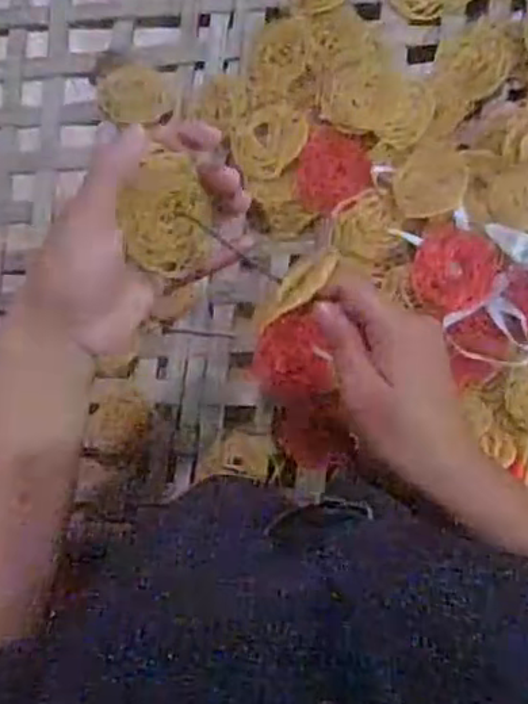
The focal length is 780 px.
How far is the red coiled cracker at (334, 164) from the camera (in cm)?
64.8
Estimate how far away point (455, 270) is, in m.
0.61
